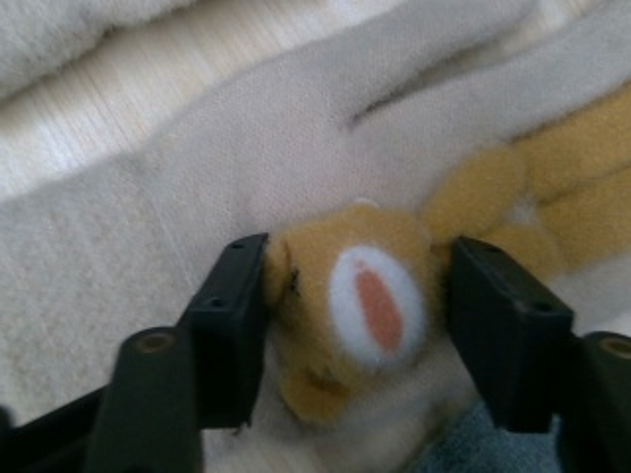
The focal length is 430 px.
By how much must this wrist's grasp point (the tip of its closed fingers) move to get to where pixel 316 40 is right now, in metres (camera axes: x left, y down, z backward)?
(0.009, -0.060, -0.005)

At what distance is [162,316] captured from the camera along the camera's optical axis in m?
0.101

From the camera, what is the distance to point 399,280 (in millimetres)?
86

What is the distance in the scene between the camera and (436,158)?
10.5 cm

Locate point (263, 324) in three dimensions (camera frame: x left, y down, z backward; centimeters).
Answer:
(1.0, 1.7, -8.1)

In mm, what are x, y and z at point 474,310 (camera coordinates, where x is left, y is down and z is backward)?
(-29, 13, -77)

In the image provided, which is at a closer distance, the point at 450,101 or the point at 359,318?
the point at 359,318

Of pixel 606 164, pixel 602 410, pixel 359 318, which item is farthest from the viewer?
pixel 606 164

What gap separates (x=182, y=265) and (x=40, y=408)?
5.5cm

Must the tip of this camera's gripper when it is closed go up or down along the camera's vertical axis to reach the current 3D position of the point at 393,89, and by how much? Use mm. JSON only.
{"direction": "up", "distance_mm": 44}

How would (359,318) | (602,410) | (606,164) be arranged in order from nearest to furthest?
(602,410) < (359,318) < (606,164)

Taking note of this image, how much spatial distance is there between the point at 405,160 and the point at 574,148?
4.1 centimetres

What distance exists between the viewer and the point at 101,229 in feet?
0.328

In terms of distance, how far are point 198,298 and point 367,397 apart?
54 mm

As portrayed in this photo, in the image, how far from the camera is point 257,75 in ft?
0.353

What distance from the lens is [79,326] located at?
0.104 metres

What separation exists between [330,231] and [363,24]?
5.9 cm

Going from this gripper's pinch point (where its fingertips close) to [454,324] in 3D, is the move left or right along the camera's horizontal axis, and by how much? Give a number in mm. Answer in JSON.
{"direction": "right", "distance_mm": 19}

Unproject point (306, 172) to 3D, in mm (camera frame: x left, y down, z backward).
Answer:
(2, -15, -103)

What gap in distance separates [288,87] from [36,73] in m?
0.065

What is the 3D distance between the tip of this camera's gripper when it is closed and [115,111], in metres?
0.075

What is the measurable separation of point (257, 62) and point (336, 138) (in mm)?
34

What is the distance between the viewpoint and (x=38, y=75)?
110 millimetres

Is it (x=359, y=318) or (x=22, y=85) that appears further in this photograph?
(x=22, y=85)

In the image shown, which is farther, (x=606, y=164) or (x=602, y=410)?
(x=606, y=164)

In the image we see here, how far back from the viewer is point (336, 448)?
11.0 centimetres

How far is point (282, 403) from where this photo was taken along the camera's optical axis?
10.7 cm
